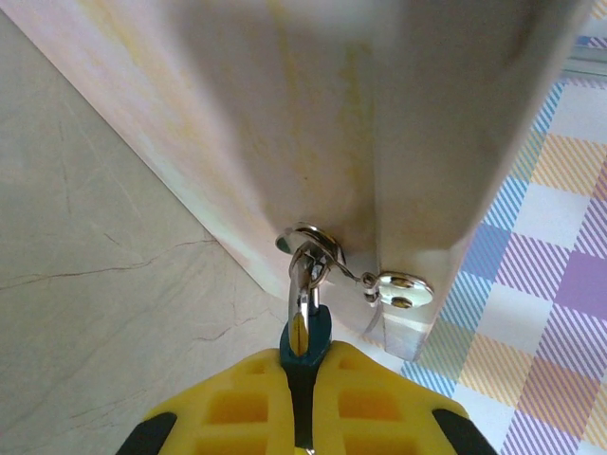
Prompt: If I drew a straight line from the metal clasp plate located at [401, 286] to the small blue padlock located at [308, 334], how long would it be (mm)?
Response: 22 mm

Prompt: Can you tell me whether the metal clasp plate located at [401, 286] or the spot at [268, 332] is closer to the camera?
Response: The metal clasp plate located at [401, 286]

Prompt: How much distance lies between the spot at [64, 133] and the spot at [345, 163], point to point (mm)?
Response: 66 mm

